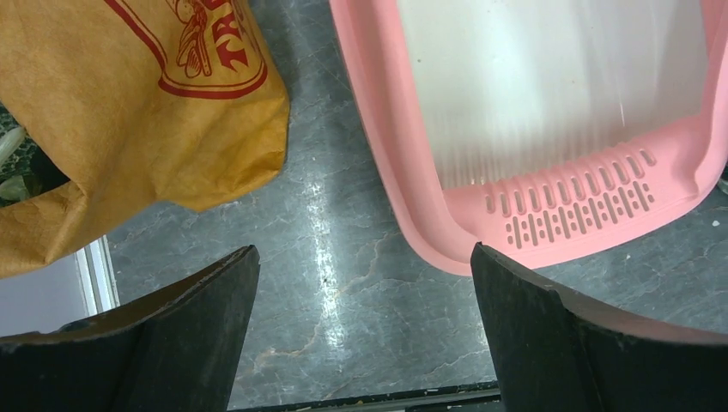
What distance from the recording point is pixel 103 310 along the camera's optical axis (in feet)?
1.28

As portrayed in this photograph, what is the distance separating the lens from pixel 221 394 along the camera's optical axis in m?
0.11

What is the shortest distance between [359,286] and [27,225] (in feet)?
0.92

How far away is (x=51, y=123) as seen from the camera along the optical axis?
0.15m

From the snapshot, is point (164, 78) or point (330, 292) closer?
point (164, 78)

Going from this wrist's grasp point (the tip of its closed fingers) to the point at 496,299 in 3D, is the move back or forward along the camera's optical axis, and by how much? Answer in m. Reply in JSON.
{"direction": "back", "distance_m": 0.029}

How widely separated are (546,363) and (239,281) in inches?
3.75

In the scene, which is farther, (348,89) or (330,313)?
(330,313)

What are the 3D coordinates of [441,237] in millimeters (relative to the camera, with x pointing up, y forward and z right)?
(-24, 286, 55)

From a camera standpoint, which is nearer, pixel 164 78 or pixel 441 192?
pixel 164 78

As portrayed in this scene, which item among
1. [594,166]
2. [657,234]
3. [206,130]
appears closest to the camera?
[206,130]

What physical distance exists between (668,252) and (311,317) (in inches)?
15.29

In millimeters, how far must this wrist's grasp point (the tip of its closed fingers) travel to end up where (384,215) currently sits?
234

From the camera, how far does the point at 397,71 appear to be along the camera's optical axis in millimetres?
234

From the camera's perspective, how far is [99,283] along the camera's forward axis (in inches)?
15.25

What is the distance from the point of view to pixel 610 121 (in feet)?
1.22

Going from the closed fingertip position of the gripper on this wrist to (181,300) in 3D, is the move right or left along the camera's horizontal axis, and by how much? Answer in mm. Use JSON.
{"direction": "left", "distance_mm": 43}

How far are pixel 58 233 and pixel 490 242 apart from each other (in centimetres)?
26.5

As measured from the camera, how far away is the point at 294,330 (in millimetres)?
395

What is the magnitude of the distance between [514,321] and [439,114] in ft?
0.96

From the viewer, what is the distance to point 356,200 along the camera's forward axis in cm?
38.0

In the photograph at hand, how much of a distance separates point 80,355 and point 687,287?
0.52m

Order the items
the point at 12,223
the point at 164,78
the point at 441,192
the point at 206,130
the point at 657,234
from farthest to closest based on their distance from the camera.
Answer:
the point at 657,234 → the point at 441,192 → the point at 206,130 → the point at 164,78 → the point at 12,223

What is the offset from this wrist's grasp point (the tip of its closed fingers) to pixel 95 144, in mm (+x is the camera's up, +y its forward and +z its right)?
(46, 10, -117)

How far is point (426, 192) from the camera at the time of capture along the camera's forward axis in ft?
0.90

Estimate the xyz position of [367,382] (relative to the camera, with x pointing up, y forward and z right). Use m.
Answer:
(-0.192, 0.404, -0.002)

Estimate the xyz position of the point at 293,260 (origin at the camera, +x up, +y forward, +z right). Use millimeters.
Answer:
(-56, 386, -80)
